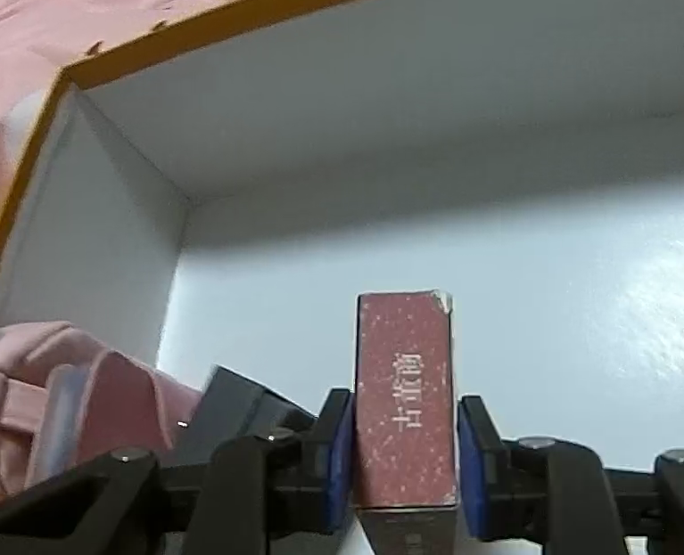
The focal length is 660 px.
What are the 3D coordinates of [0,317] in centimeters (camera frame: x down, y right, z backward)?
(1.7, -13.7, -24.3)

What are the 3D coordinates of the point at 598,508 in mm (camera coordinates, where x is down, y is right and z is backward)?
(29, 31, -74)

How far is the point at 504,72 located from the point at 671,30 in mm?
73

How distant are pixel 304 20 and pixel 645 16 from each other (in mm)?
134

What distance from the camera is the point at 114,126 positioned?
1.036ft

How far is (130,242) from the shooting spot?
1.067 ft

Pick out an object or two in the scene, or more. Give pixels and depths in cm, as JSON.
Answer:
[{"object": "red carton", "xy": [404, 396], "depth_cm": 14.4}]

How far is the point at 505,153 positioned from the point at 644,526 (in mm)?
240

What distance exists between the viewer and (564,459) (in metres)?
0.095

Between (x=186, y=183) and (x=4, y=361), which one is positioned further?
(x=186, y=183)

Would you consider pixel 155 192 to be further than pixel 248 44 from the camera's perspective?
Yes

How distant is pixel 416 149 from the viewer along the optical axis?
32.0 cm

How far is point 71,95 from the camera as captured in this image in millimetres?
290

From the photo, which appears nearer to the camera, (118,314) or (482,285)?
(482,285)

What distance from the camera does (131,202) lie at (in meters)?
0.328

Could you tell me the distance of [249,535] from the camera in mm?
74

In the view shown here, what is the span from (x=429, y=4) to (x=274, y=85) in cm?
8.1

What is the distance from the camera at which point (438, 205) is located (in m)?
0.304
